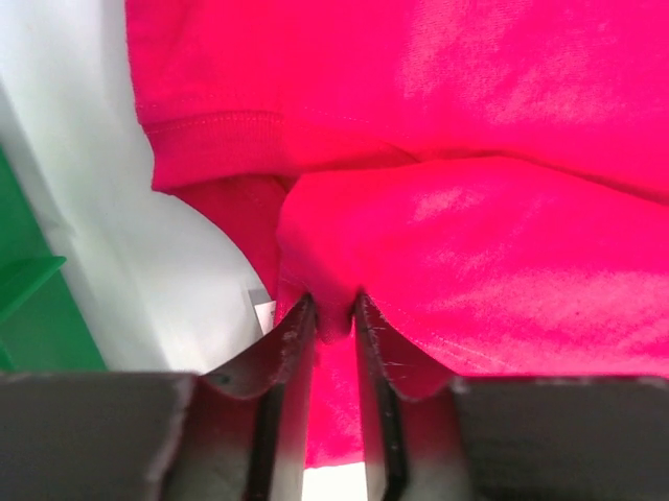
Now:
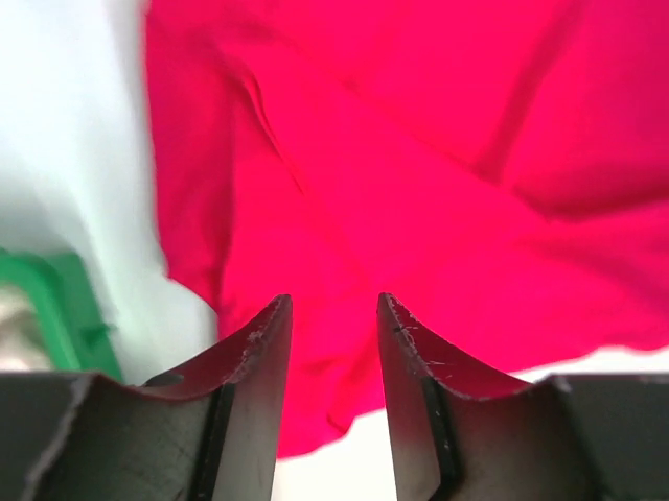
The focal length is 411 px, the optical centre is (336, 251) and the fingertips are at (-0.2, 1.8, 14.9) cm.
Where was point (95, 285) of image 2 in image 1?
[29, 183]
